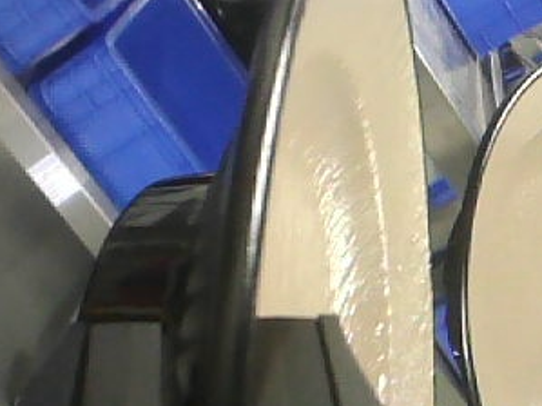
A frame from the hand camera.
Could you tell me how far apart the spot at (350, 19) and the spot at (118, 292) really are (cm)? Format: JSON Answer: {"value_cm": 9.9}
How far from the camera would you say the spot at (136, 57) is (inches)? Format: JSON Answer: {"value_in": 53.6}
